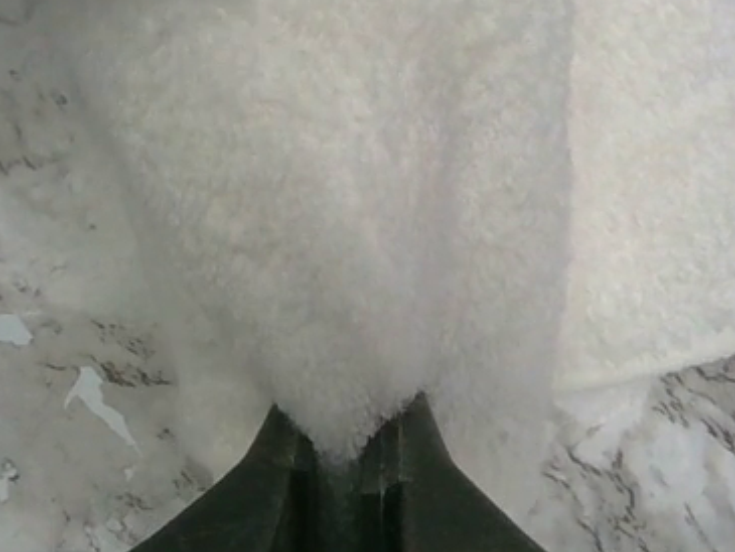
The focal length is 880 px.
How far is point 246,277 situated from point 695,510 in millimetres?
125

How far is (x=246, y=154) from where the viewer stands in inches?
4.24

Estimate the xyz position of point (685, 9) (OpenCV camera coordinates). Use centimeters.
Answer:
(5.8, -4.9, 15.8)

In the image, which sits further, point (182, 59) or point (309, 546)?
point (182, 59)

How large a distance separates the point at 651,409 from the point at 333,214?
4.02 inches

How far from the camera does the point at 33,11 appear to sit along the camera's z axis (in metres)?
0.165

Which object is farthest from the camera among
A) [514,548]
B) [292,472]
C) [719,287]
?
[719,287]

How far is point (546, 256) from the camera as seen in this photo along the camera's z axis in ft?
0.510

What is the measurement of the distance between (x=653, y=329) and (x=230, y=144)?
100 millimetres

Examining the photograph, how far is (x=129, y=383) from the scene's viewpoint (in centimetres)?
17.5

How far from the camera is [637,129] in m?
0.161

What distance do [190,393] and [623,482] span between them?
93 mm

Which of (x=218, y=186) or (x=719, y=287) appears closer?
(x=218, y=186)

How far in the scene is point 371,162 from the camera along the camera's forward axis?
0.114 m

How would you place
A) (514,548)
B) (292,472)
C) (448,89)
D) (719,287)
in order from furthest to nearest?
(719,287), (448,89), (292,472), (514,548)

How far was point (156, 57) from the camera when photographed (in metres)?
0.105

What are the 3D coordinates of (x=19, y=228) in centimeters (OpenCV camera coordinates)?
(-6.7, -0.9, 17.0)

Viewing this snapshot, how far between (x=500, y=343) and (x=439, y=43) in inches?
2.10

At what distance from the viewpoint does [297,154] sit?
4.28 inches

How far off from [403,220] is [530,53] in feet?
0.125

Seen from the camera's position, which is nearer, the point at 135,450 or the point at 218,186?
the point at 218,186

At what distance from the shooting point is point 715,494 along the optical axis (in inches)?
7.30

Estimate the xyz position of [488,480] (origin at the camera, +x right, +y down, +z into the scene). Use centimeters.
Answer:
(2.2, 3.7, 15.8)
